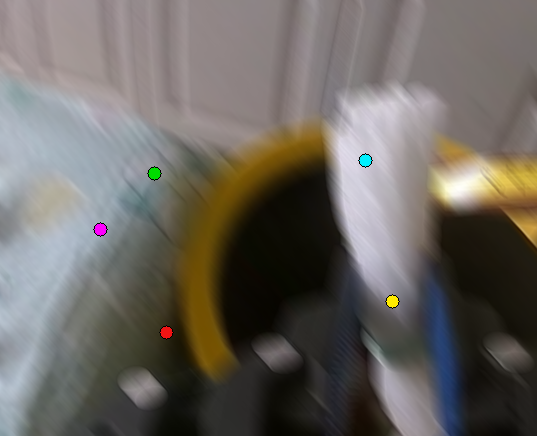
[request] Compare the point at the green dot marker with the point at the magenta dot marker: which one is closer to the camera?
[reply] point at the magenta dot marker
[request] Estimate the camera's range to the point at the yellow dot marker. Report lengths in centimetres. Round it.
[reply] 11
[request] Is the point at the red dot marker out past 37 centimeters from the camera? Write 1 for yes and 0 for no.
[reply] 0
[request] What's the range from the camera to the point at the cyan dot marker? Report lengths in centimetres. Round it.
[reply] 11
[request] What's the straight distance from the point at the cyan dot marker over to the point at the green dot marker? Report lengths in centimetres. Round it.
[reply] 16
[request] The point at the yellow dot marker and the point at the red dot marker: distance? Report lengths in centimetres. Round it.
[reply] 14
